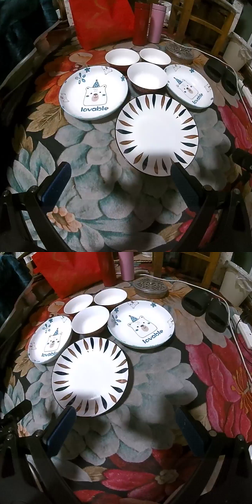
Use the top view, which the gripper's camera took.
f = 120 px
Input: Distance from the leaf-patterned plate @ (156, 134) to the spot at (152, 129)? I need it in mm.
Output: 14 millimetres.
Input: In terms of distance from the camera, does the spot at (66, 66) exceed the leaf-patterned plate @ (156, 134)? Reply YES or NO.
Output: YES.
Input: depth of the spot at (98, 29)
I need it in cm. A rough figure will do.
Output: 35 centimetres.
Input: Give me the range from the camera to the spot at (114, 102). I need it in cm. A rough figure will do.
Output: 30 centimetres.
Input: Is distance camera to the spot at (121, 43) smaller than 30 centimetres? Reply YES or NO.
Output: NO.
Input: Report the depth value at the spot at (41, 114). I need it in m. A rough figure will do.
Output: 0.29 metres.
